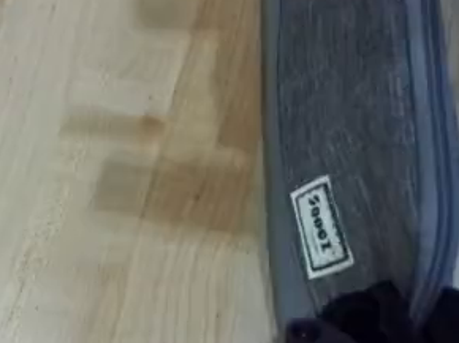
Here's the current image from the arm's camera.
Guess how far the grey-blue bag at (355,169) is from the lens. Roughly is fine. Reply in plain English.
Roughly 209 millimetres from the viewpoint.
Compute the depth of the small white label at (315,228) in camera coordinates. Roughly is fine. Reply in plain English.
It's 223 millimetres away.
What does the small white label at (315,228) measure lengthwise? Roughly is fine. Reply in plain English.
Roughly 38 millimetres at its longest.
